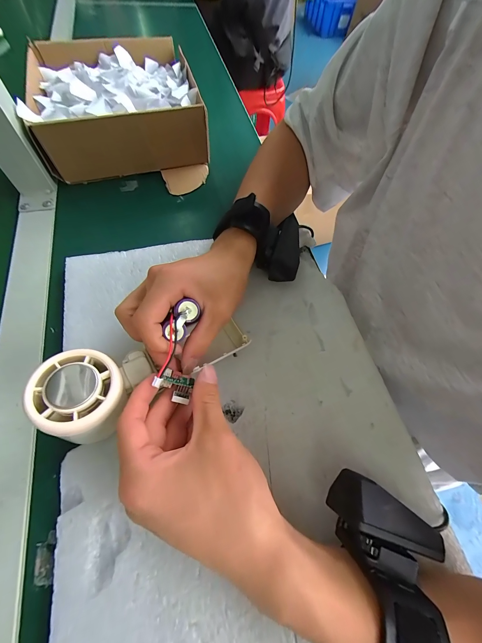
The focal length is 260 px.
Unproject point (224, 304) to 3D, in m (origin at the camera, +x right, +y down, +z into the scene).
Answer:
(-0.014, -0.014, 0.210)

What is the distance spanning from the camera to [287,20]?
3.071 feet

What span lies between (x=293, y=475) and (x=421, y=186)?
0.807 ft

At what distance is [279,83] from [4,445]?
150.8 cm

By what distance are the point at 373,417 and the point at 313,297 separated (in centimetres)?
12.7

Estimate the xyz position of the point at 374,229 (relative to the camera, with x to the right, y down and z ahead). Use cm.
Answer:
(12.6, -8.7, 24.3)

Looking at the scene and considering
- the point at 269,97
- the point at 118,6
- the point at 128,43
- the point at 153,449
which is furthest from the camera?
the point at 269,97

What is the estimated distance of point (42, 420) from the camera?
15.7cm

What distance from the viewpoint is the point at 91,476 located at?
19.5cm

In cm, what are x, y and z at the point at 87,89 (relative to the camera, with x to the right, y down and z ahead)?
(-18.4, -27.9, 31.0)

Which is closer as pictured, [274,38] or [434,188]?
[434,188]

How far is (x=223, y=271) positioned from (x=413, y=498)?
0.766ft

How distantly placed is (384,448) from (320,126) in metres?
0.314

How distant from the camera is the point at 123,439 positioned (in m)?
0.152

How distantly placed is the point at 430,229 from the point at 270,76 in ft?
4.200

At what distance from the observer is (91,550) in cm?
17.6

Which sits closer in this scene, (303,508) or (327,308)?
(303,508)

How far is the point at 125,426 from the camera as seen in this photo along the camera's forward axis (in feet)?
0.519

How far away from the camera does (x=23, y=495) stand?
19.6 cm

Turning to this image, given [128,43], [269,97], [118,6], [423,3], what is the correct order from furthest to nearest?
[269,97]
[118,6]
[128,43]
[423,3]

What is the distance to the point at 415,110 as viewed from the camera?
20.3 centimetres

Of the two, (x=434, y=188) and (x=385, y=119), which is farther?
(x=385, y=119)

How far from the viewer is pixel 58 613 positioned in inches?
6.31
